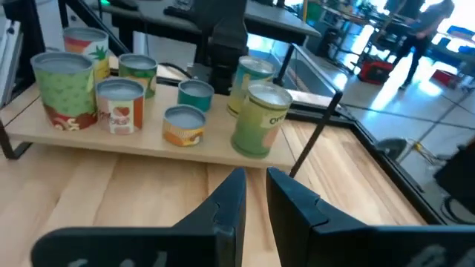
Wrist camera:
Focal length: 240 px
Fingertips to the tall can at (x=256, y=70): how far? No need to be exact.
approximately 34 cm
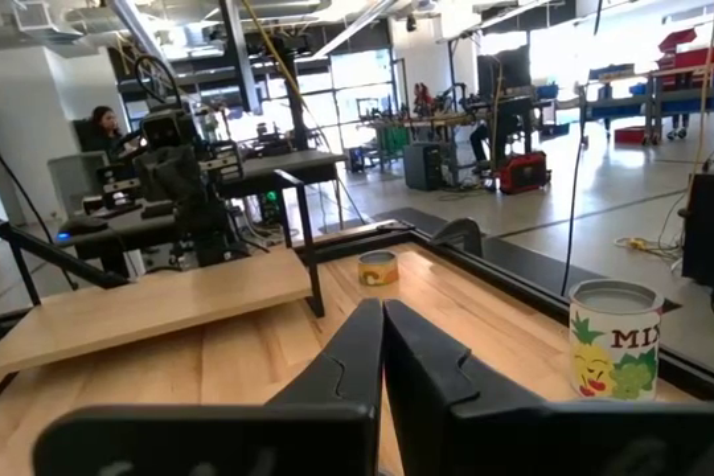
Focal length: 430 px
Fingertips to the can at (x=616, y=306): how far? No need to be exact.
approximately 32 cm
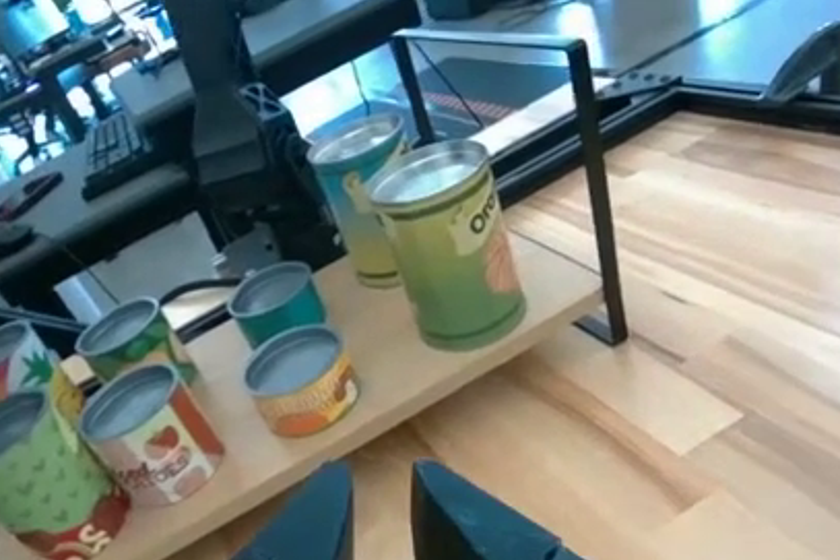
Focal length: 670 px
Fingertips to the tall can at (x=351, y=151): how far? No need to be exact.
approximately 37 cm
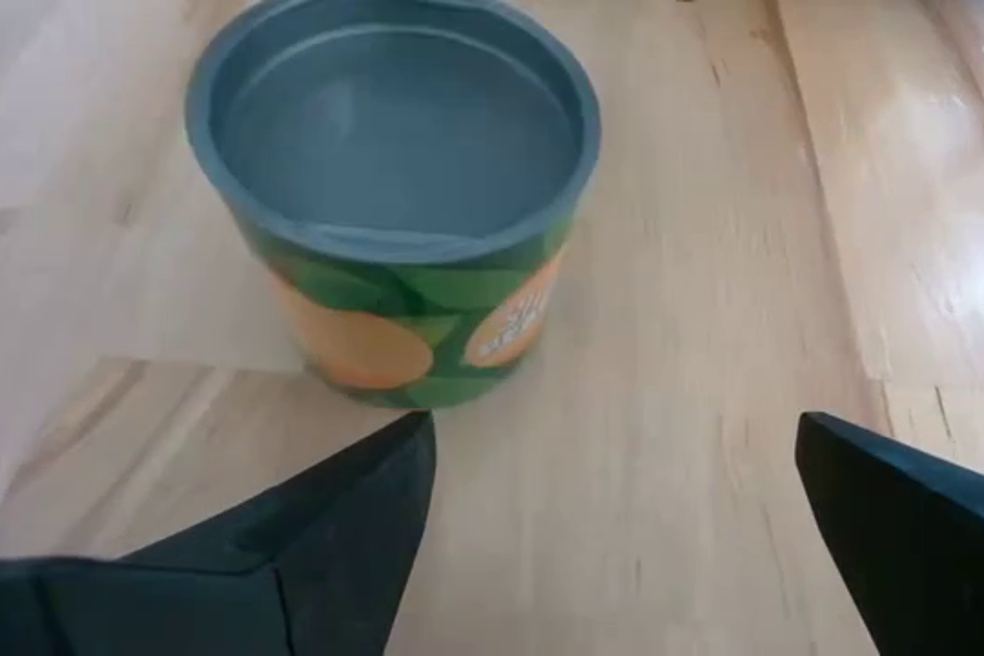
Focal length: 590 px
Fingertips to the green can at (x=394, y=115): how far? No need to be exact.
approximately 7 cm
